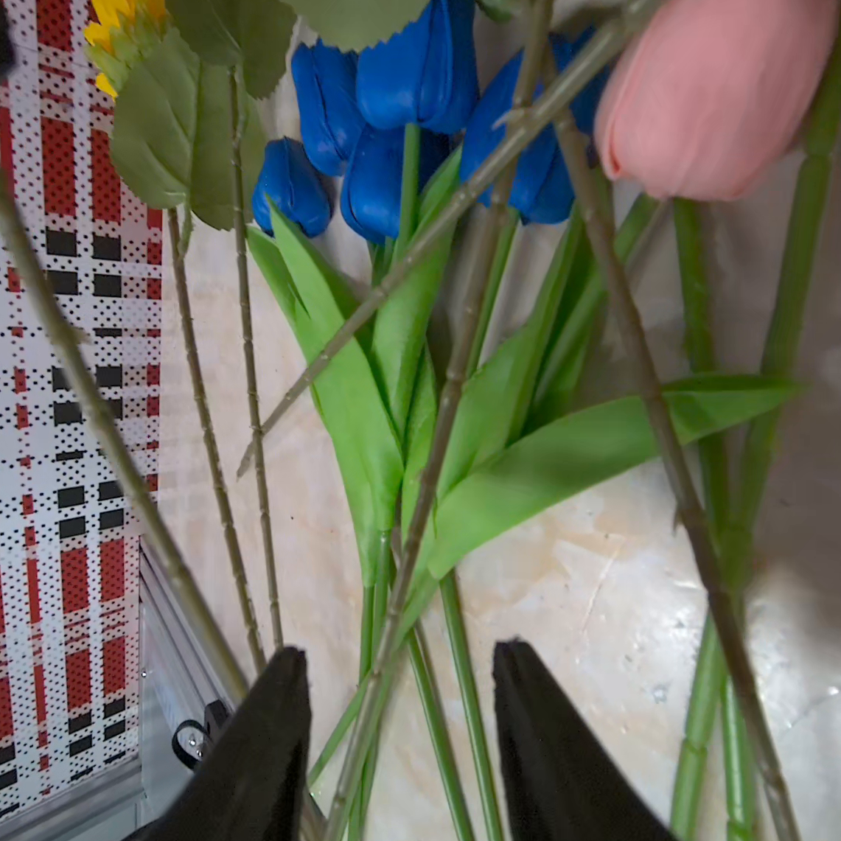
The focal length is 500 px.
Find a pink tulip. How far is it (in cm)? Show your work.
Location: (708, 93)
Edges: (640, 36), (808, 107)
Apparent size = sqrt((808 - 640)^2 + (107 - 36)^2) = 182 px
True size: about 3.0 cm
Depth = focal length * true size / apparent size = 500 * 3.0 / 182 = 8.2 cm
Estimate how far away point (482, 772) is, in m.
0.175
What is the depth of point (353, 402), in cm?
17.6
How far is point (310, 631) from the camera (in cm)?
26.5
